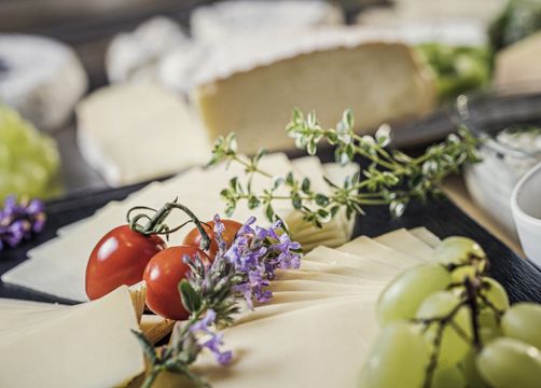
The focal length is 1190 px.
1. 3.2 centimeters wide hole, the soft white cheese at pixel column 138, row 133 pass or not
No
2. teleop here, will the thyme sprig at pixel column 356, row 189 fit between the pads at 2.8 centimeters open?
No
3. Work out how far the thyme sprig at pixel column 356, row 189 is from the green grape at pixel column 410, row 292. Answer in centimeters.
Approx. 10.2 centimeters
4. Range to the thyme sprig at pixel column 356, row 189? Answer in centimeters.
Approx. 43.8 centimeters
